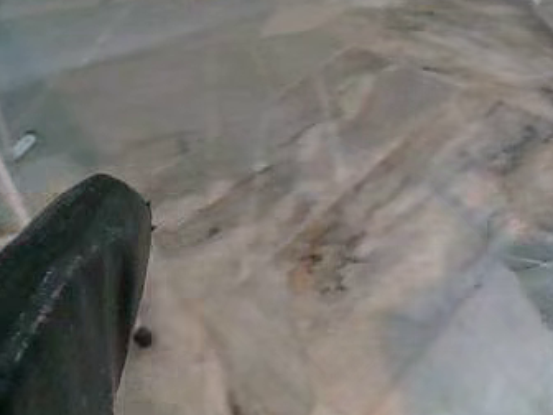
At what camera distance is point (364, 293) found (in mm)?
1037

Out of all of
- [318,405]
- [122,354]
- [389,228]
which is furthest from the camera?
[389,228]

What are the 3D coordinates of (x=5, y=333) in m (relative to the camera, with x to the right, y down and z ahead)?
(-0.025, 0.012, 0.062)

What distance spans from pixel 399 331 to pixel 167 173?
529 millimetres

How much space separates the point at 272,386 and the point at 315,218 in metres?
0.332

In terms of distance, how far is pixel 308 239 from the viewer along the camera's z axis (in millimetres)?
1125

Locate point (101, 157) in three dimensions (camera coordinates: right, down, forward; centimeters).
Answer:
(-33.3, -9.3, 129.3)

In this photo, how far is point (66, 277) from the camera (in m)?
0.071

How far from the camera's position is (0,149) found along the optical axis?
104.0 cm

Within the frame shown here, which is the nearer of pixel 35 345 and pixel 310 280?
pixel 35 345

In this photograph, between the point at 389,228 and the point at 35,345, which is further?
the point at 389,228

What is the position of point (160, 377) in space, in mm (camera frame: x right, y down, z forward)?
(-163, 240, 946)

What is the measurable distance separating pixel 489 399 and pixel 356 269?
28.7cm

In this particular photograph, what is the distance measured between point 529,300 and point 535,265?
76mm

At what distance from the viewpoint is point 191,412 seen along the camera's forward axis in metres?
0.909

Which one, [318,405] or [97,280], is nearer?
[97,280]

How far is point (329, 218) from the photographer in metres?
1.159

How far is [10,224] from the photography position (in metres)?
1.168

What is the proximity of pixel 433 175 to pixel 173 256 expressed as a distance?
0.494 metres

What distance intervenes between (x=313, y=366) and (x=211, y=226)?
1.068 ft

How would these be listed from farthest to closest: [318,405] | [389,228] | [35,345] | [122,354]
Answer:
[389,228], [318,405], [122,354], [35,345]

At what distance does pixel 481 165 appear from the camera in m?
1.250

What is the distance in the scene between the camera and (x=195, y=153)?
129.4 centimetres
